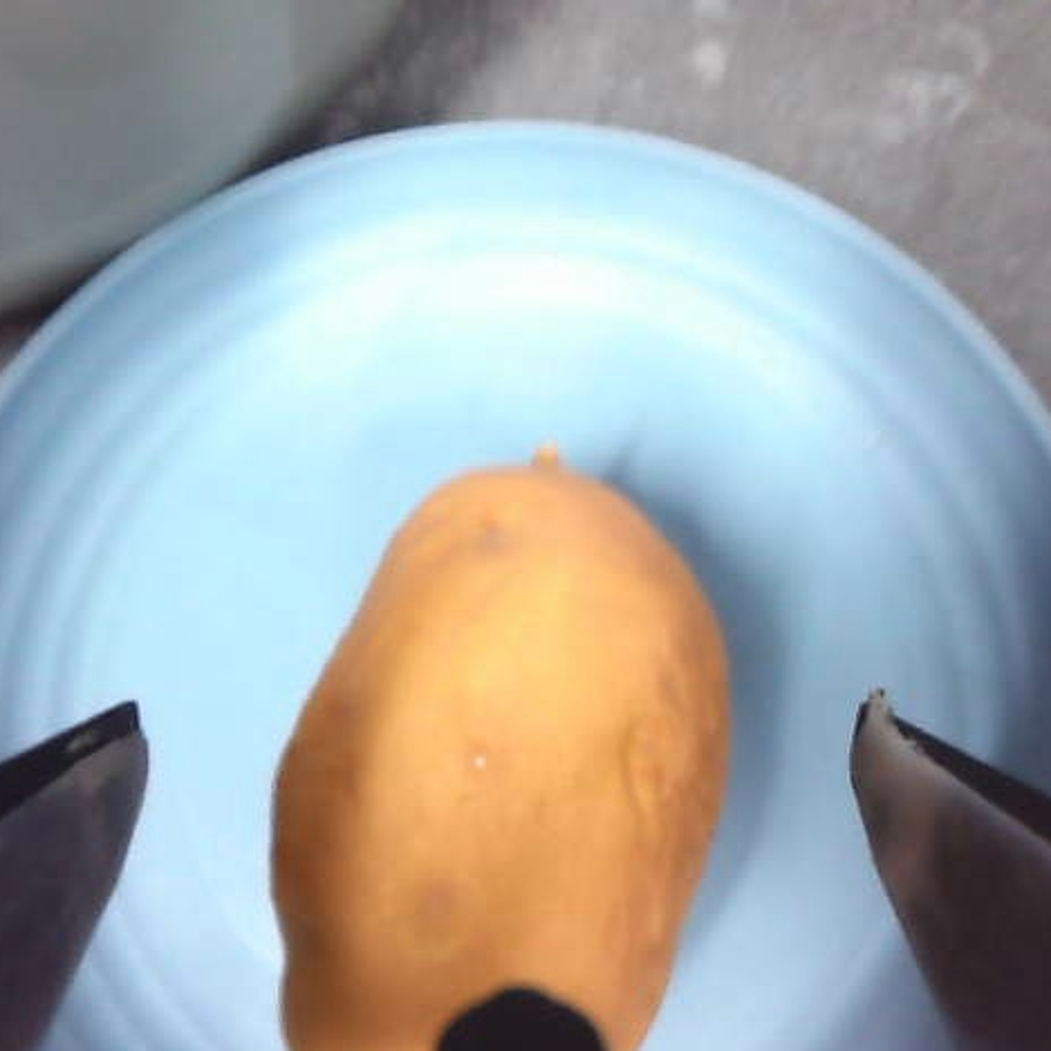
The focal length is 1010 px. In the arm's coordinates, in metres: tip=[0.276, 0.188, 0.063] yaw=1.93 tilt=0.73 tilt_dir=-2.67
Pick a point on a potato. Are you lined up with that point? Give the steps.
Potato: at (509, 763)
Where the gripper would land if it went straight down: (503, 730)
Gap right in the image: about 0.001 m
Gap up in the image: about -0.005 m
Image right, in the arm's axes = (cos(yaw), sin(yaw)) = (cos(1.93), sin(1.93)) = (-0.352, 0.936)
Image up, in the arm's axes = (-sin(yaw), cos(yaw)) = (-0.936, -0.352)
Move = gap right * image right + gap up * image up = 0.001 * (-0.352, 0.936) + (-0.005) * (-0.936, -0.352) = (0.004, 0.003) m
New position = tip + move = (0.276, 0.188) + (0.004, 0.003) = (0.280, 0.191) m
Distance to move = sqrt(0.004^2 + 0.003^2) = 0.005 m
Lined up (within 0.02 m)? 0.005 < 0.02, so yes
